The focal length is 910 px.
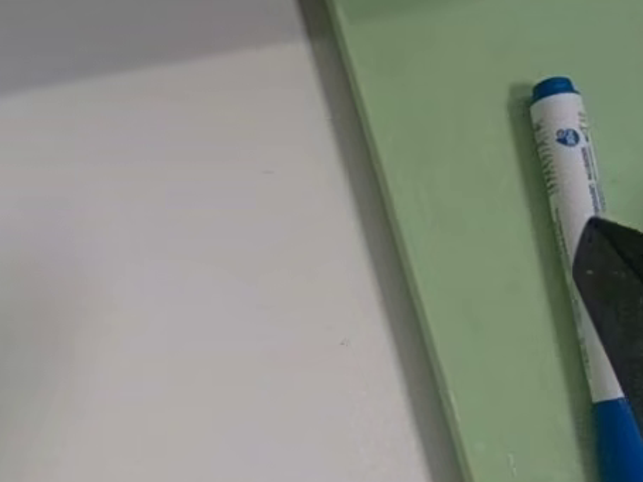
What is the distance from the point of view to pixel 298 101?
31.8 cm

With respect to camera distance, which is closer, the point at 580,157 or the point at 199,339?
the point at 199,339

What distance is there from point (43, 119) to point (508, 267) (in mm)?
162

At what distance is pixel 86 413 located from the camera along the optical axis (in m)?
0.273

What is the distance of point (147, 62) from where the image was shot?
312 millimetres

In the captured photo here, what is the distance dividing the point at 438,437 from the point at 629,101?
0.138 metres

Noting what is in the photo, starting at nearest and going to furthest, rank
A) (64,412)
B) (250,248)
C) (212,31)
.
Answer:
(64,412) → (250,248) → (212,31)

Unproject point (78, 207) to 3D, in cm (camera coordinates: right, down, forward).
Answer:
(-8.0, -1.1, 29.2)

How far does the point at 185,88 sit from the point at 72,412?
11.6 cm

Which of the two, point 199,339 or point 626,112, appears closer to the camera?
point 199,339

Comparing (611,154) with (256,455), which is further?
(611,154)

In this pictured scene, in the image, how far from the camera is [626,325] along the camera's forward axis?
0.119m

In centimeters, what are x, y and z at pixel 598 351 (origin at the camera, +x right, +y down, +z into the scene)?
(8.3, 3.4, 29.8)

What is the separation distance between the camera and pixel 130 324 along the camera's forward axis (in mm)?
284

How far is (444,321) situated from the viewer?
302mm

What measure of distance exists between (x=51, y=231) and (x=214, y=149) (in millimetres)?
61

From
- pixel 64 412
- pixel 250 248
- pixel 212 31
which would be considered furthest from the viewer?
pixel 212 31

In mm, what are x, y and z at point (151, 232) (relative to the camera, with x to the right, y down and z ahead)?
(-56, -3, 294)

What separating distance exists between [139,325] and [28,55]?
0.336ft

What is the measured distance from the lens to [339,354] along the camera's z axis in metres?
0.294

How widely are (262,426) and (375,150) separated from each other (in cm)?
9.8

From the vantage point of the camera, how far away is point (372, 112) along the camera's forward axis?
1.026 ft

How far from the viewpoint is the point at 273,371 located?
0.289m
